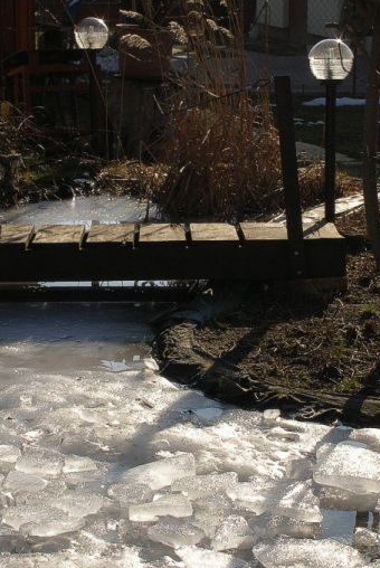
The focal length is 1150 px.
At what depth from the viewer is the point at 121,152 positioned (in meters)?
9.27

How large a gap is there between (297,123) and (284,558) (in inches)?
402

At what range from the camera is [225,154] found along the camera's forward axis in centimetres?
728

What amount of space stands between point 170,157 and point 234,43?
0.83 meters

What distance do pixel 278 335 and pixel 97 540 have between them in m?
1.95

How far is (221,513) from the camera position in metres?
3.48

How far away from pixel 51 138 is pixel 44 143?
24 centimetres

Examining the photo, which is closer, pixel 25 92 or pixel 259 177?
pixel 259 177

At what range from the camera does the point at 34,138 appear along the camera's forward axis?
9421mm

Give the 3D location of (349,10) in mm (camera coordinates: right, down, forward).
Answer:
(595, -1021, 4303)

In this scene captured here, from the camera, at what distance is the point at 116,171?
869cm

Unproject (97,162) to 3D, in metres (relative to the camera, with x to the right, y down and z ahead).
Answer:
(-0.72, -0.95, 9.02)

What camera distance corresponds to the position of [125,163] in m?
8.77

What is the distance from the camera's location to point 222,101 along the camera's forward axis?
23.5ft

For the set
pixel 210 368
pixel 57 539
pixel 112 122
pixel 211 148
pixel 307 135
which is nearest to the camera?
pixel 57 539

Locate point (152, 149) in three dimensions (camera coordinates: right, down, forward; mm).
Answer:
(-280, -1006, 8604)

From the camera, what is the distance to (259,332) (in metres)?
5.14

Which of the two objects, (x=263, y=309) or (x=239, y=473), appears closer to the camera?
(x=239, y=473)

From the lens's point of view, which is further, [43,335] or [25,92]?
[25,92]

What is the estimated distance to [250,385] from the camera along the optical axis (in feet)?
14.8

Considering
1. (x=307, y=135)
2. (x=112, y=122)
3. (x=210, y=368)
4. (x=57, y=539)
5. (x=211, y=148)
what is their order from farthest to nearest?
(x=307, y=135), (x=112, y=122), (x=211, y=148), (x=210, y=368), (x=57, y=539)

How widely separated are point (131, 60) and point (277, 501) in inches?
279

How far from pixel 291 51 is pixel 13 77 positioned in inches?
500
